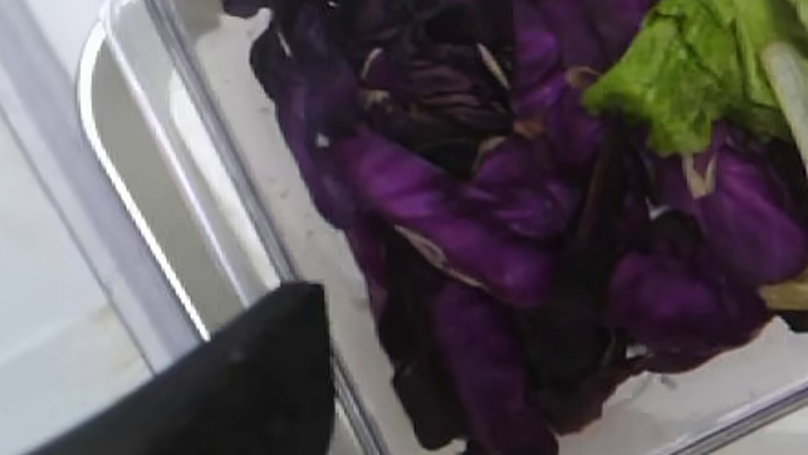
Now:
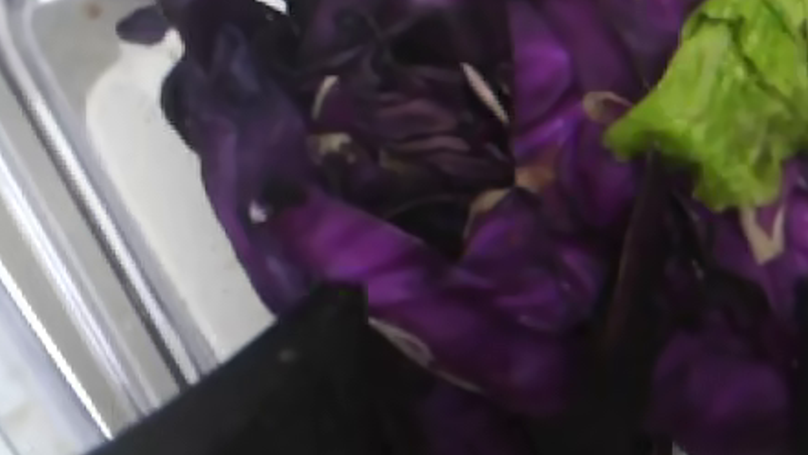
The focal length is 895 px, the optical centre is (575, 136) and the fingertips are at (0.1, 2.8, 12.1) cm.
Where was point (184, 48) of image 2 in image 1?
[271, 21]
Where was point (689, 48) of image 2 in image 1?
[645, 34]
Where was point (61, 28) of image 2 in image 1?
[190, 0]
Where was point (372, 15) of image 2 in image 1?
[412, 3]
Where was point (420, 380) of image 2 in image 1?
[434, 280]
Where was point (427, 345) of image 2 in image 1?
[442, 250]
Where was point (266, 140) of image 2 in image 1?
[329, 90]
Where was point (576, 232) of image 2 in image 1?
[557, 169]
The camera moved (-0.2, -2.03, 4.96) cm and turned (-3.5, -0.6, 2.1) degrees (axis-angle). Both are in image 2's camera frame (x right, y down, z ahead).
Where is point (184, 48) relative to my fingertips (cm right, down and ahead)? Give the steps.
Same point in image 1: (271, 21)
Lens distortion: small
Without the rotation = (271, 21) rotated by (3.5, 0.6, -2.1) degrees = (274, -23)
Parallax in x = 274 − 184 = 90 px
Pixels from centre = 274 − 575 = -301 px
Depth = (focal length × move right − pixels from centre × move ahead) / parallax = (895 × (-0.2) − (-301) × 4.96) / 90 = (-179 − (-1492.96)) / 90 = 1313.96 / 90 = 14.6 cm
Right of the camera = (x − centre x) × depth / focal length = (184 − 575) × 14.6 / 895 = -6.4 cm
Down from the camera = (y − centre y) × depth / focal length = (48 − 136) × 14.6 / 895 = -1.4 cm
Offset = (right, down, depth) − fingertips = (-6.4, -1.4, 14.6) − (0.1, 2.8, 12.1) = (-6.5, -4.2, 2.5) cm
Would the fingertips close on that exact spot? no
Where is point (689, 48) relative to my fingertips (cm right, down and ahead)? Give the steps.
Same point in image 1: (645, 34)
Lens distortion: small
Without the rotation = (645, 34) rotated by (3.5, 0.6, -2.1) degrees = (650, -25)
Parallax in y = -25 − 48 = -73 px
Pixels from centre = -25 − 136 = -161 px
Depth = (focal length × move down − pixels from centre × move ahead) / parallax = (895 × (-2.03) − (-161) × 4.96) / (-73) = (-1816.85 − (-798.56)) / (-73) = -1018.29 / (-73) = 13.9 cm
Right of the camera = (x − centre x) × depth / focal length = (689 − 575) × 13.9 / 895 = 1.8 cm
Down from the camera = (y − centre y) × depth / focal length = (48 − 136) × 13.9 / 895 = -1.4 cm
Offset = (right, down, depth) − fingertips = (1.8, -1.4, 13.9) − (0.1, 2.8, 12.1) = (1.7, -4.2, 1.8) cm
Would the fingertips close on that exact spot? no
